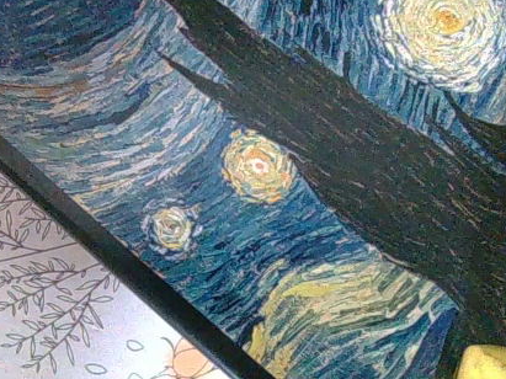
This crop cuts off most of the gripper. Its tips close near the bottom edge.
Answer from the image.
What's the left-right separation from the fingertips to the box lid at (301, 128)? right by 1.8 centimeters
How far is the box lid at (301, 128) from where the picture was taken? 9.9 centimeters
